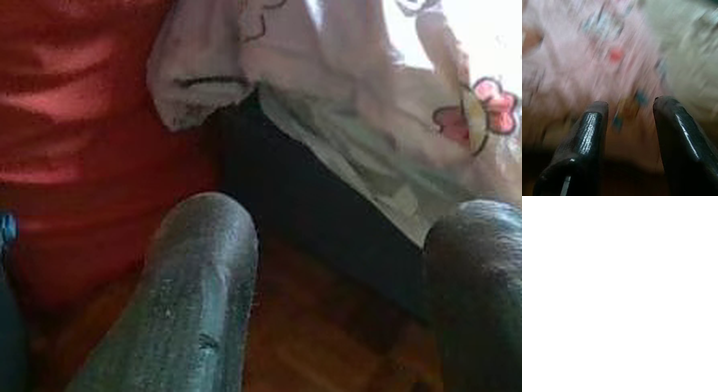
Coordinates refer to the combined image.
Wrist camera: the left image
**Question:** Where along the depth axis is the spot at pixel (57, 54), counting from the camera?
A. 112.7 cm B. 38.0 cm C. 65.4 cm
**Answer:** C

**Question:** Given 100 cm, is the spot at pixel (424, 130) nearer the camera than that?
A. Yes B. No
**Answer:** A

**Question:** does the spot at pixel (199, 28) sit further than 100 cm away from the lens
A. Yes B. No
**Answer:** B

**Question:** Say the depth of the spot at pixel (354, 6).
A. 66.2 cm B. 43.9 cm
**Answer:** A

**Question:** Relative to the camera, is the spot at pixel (421, 82) farther off than the spot at pixel (102, 262)?
A. Yes B. No
**Answer:** B

**Question:** Checking: how far is the spot at pixel (55, 237) from my camera right now?
A. 134.8 cm B. 50.3 cm C. 82.3 cm
**Answer:** C

**Question:** I'm wondering how far the spot at pixel (424, 130) is from the spot at pixel (102, 262).
A. 48.6 cm B. 154.2 cm C. 274.8 cm D. 86.6 cm
**Answer:** A

